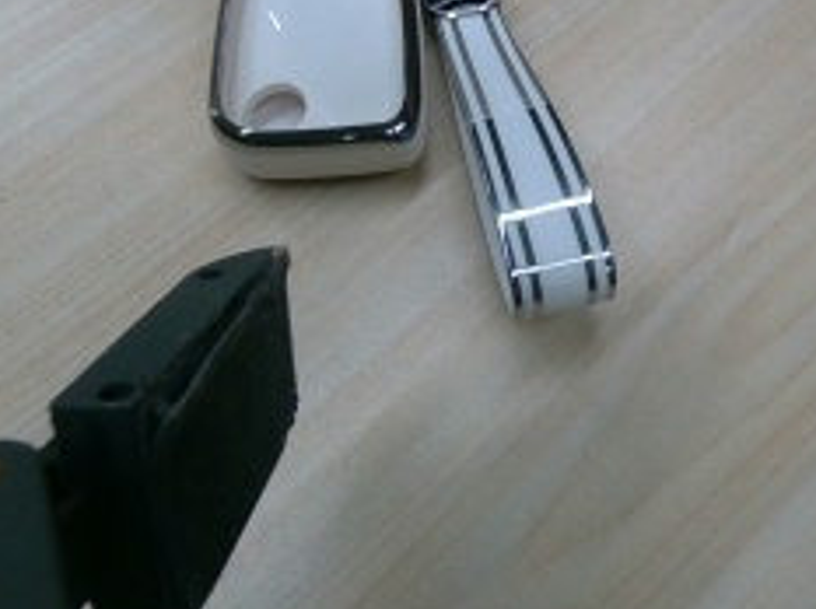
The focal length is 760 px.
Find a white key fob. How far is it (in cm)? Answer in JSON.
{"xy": [313, 85], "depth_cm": 14.5}
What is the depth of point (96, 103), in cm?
15.9
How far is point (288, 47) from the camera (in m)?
0.148
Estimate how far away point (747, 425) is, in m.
0.132
